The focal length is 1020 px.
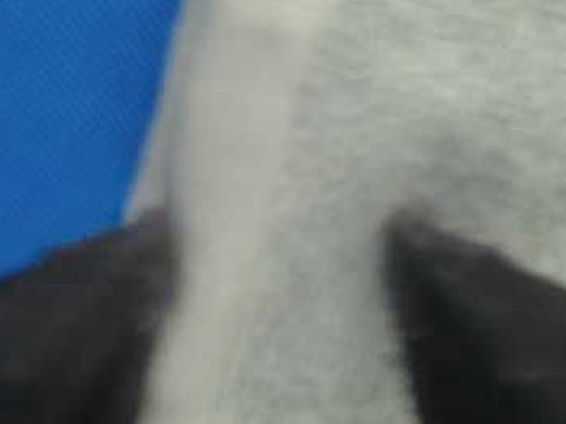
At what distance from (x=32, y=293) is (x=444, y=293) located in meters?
0.048

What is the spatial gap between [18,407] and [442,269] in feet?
0.192

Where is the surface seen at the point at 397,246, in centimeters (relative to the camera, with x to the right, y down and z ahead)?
(1.7, 0.5, 14.8)

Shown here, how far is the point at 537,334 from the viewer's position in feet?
0.341

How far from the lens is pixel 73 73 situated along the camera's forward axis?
0.485ft

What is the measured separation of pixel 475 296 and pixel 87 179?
2.51 inches

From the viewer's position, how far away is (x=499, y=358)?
0.100 metres

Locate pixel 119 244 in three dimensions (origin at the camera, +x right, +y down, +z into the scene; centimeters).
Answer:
(-2.2, 0.4, 13.9)

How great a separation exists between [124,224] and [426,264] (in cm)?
4.6

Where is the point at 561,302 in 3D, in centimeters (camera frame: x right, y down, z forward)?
(3.1, 1.0, 11.4)

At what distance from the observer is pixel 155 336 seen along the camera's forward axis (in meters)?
0.148

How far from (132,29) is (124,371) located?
4.8 cm

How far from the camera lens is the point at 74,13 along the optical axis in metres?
0.145

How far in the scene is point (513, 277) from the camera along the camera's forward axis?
124 millimetres

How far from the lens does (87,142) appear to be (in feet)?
0.494

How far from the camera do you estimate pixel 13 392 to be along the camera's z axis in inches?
3.61

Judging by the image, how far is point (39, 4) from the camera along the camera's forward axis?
0.146m

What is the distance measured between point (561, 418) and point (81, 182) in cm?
8.7
